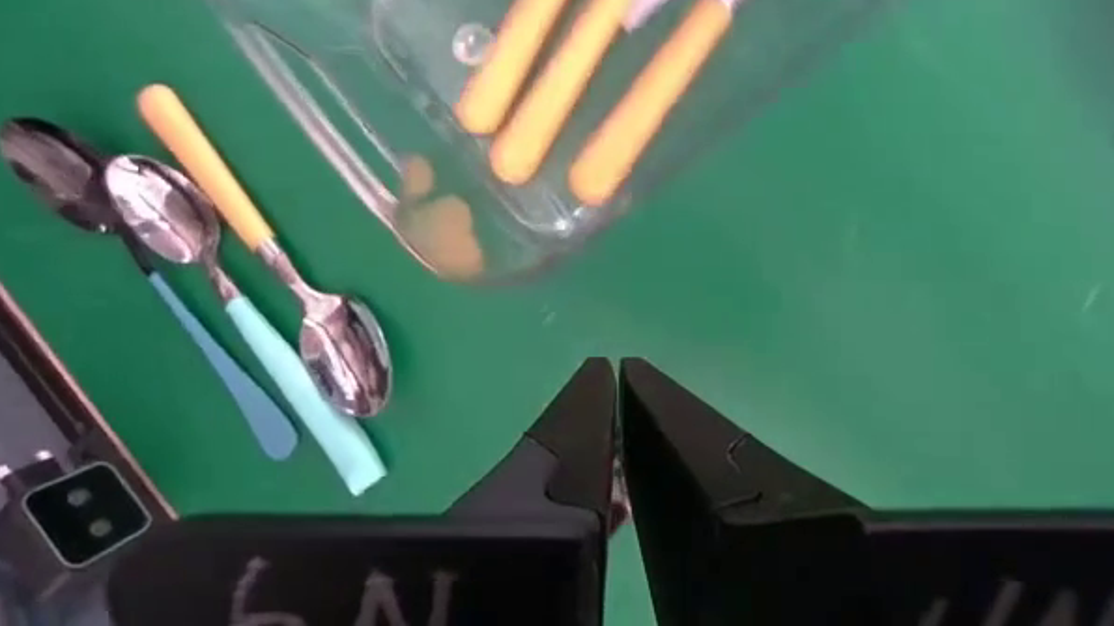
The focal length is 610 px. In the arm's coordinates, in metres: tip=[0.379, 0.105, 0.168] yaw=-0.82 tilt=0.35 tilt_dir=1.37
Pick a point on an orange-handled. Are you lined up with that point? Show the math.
Orange-handled: pixel (210, 159)
Going straight down, the gripper lands at: (671, 300)
Error right in the image ≈ -0.212 m
Error up in the image ≈ 0.065 m
Image right, in the arm's axes = (cos(yaw), sin(yaw)) = (cos(-0.82), sin(-0.82)) = (0.682, -0.731)
Image up, in the arm's axes = (-sin(yaw), cos(yaw)) = (0.731, 0.682)
Move = error right × image right + error up × image up = -0.212 × (0.682, -0.731) + 0.065 × (0.731, 0.682) = (-0.097, 0.199) m
Target = tip + move = (0.379, 0.105) + (-0.097, 0.199) = (0.282, 0.304) m
Length of the move = √((-0.097)² + 0.199²) = 0.221 m
Lined up (within 0.02 m)? 0.221 ≥ 0.02, so no
